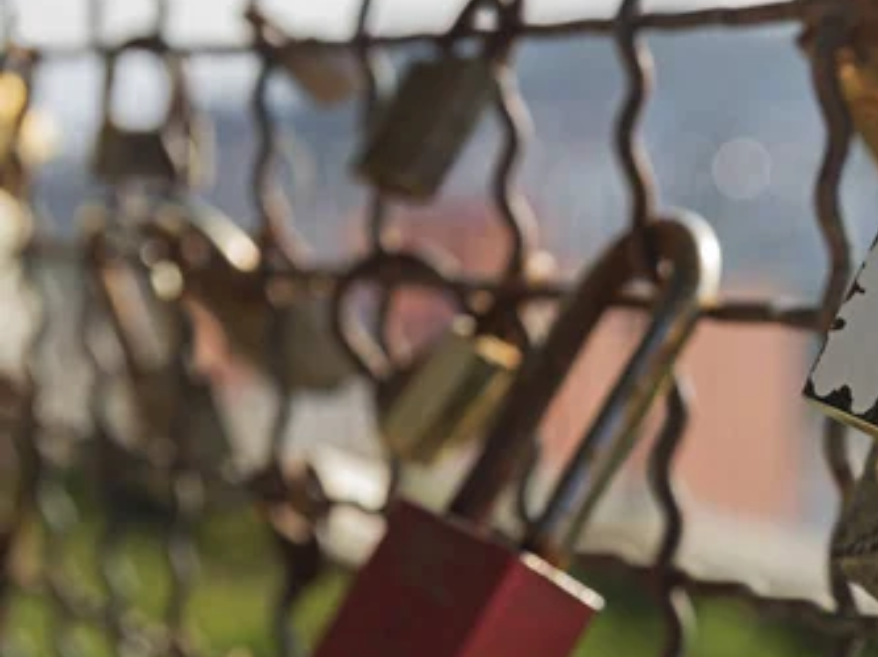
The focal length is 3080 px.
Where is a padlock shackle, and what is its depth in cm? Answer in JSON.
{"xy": [626, 391], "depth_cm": 36.9}
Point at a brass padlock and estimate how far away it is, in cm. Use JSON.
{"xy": [151, 344], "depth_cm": 53.9}
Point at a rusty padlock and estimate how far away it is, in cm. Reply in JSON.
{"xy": [475, 592], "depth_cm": 36.8}
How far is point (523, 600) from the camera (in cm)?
36.7
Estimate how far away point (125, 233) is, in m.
0.52
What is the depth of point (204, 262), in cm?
49.4
